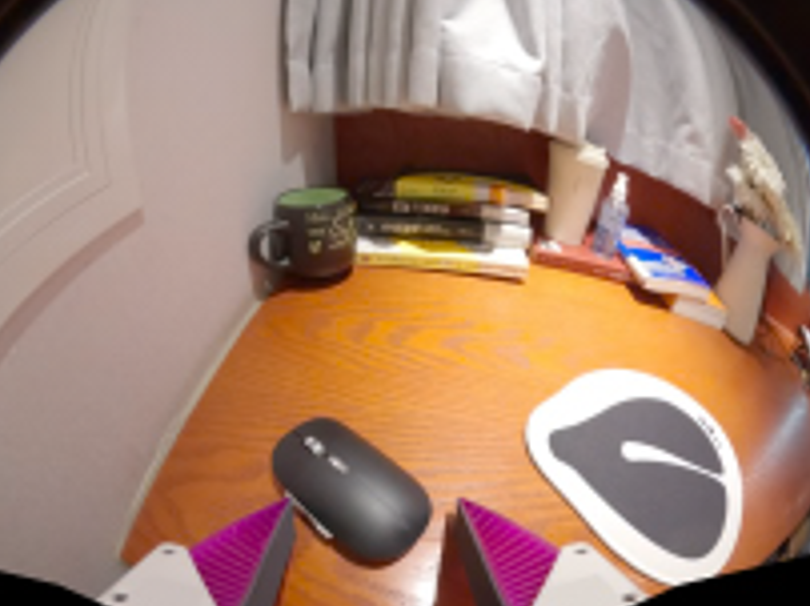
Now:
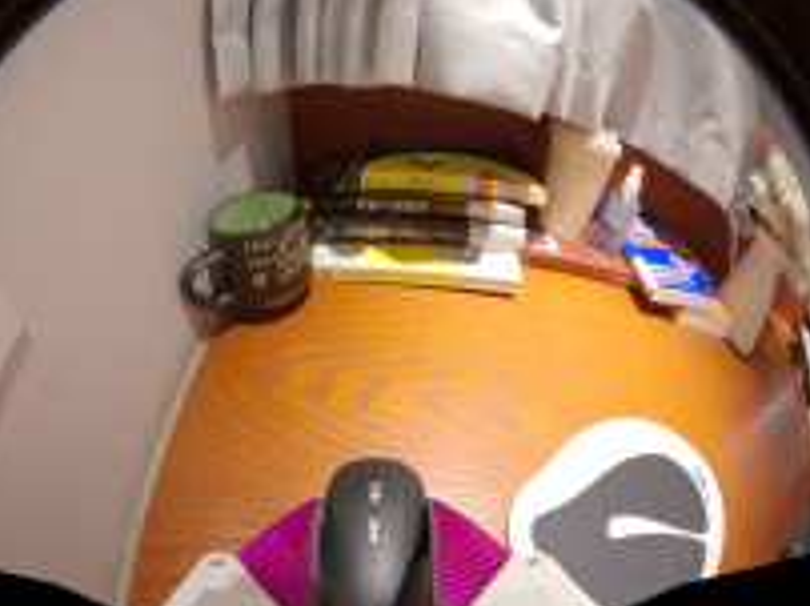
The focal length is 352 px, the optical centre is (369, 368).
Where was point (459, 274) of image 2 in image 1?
[475, 261]
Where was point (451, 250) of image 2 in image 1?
[469, 245]
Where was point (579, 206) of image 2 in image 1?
[577, 214]
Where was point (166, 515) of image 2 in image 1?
[207, 422]
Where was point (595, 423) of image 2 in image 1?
[598, 370]
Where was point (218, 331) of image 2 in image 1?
[272, 294]
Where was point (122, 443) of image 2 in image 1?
[182, 346]
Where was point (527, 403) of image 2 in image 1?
[536, 351]
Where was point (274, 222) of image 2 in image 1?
[330, 203]
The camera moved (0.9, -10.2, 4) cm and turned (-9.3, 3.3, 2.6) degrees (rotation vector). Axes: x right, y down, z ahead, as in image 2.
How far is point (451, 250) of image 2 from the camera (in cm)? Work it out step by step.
Same point in image 1: (469, 245)
Lens distortion: too large to triangulate
Depth ≈ 34.3 cm
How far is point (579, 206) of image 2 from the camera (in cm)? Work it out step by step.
Same point in image 1: (577, 214)
Lens distortion: too large to triangulate
Depth ≈ 33.7 cm
